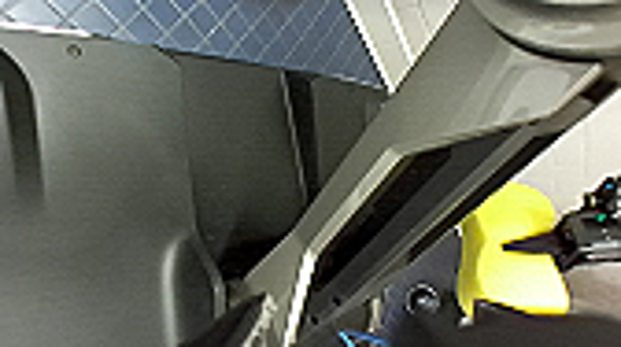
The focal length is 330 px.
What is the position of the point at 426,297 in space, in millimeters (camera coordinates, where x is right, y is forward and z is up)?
(492, 1349, -468)

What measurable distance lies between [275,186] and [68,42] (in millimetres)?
273

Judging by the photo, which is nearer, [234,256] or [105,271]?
[105,271]

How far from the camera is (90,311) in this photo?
0.909ft

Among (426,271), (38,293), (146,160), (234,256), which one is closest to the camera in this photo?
(38,293)

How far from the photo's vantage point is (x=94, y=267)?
11.03 inches

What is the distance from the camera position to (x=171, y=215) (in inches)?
12.91

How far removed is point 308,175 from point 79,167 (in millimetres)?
287

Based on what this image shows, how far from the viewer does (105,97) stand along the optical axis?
0.292 meters

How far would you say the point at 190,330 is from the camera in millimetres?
322

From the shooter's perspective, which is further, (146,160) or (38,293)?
(146,160)

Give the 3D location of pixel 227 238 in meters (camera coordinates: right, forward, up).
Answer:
(-0.096, 0.402, -0.067)

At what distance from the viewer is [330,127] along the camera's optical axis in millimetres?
493

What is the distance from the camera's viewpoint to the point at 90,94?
28.4cm

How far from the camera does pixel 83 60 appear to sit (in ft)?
0.920

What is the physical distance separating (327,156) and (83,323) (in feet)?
1.127

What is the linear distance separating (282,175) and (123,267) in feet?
0.777

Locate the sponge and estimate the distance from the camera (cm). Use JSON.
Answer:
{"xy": [515, 282], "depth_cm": 44.8}
